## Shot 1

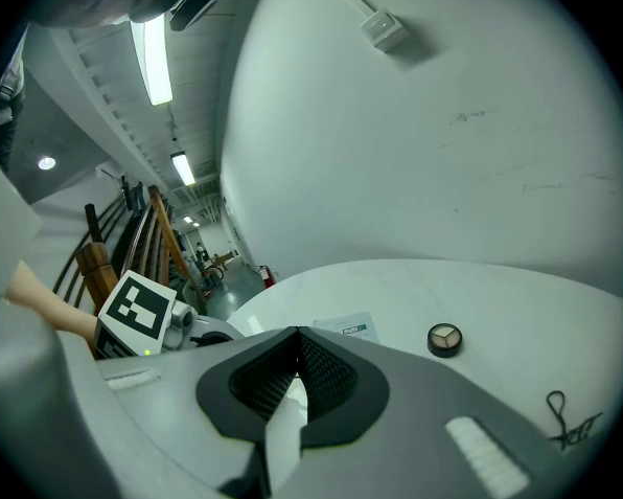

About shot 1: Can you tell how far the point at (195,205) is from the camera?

about 3.458 m

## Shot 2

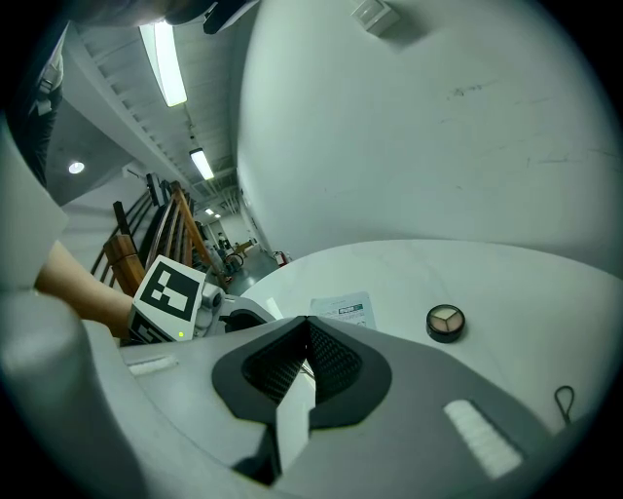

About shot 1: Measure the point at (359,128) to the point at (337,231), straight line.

about 0.387 m

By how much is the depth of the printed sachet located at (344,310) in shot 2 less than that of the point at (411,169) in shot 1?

0.085 m

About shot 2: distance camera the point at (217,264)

about 2.872 m

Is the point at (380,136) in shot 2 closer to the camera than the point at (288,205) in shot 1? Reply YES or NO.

YES

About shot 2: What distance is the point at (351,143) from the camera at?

about 0.398 m

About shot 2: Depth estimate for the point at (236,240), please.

about 3.978 m

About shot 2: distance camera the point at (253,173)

about 1.628 m

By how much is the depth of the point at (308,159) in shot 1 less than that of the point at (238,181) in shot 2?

2.483 m

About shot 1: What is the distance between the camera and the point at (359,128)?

about 0.377 m

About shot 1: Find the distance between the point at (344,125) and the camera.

about 0.407 m

